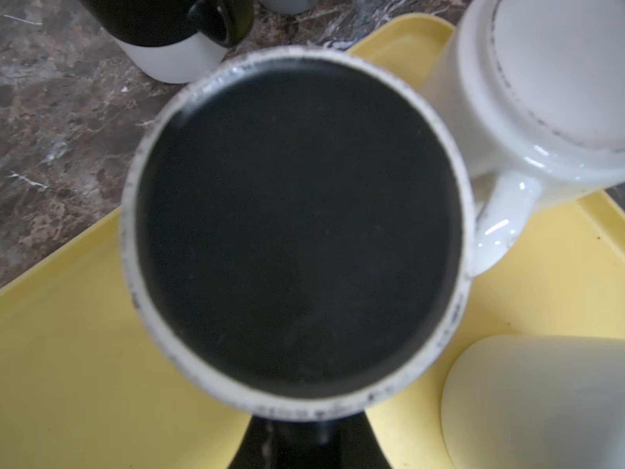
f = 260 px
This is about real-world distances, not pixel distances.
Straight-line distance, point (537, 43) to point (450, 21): 13.7 centimeters.
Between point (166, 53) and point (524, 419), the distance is 22.9 centimeters.
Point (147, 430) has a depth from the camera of 13.4 centimeters.
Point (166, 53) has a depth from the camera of 15.1 centimeters.
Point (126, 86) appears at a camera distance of 17.3 centimeters.
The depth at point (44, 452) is 13.0 centimeters.
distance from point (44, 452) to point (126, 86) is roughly 20.1 centimeters
